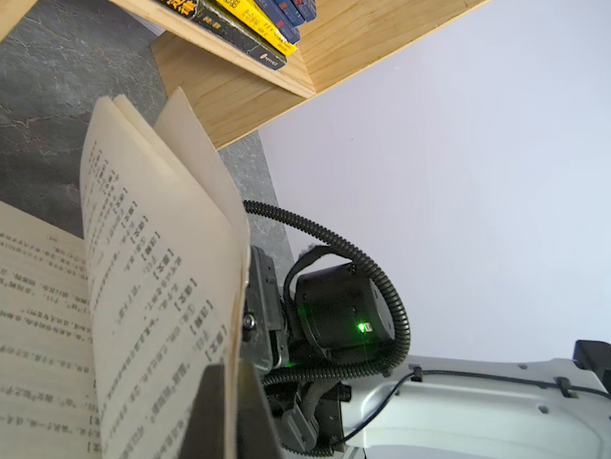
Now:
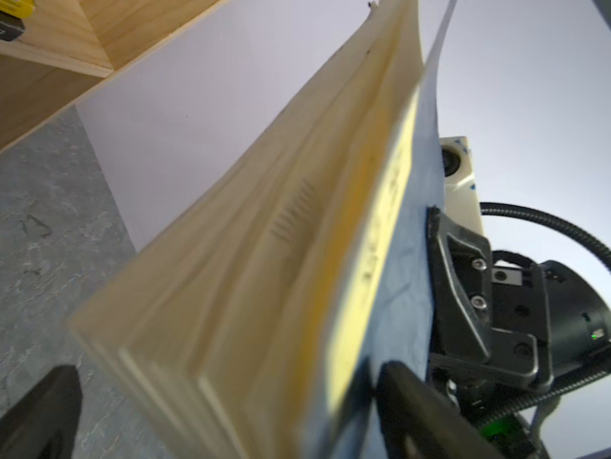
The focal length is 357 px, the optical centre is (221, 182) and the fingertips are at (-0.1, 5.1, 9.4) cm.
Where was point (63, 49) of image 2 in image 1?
[292, 75]
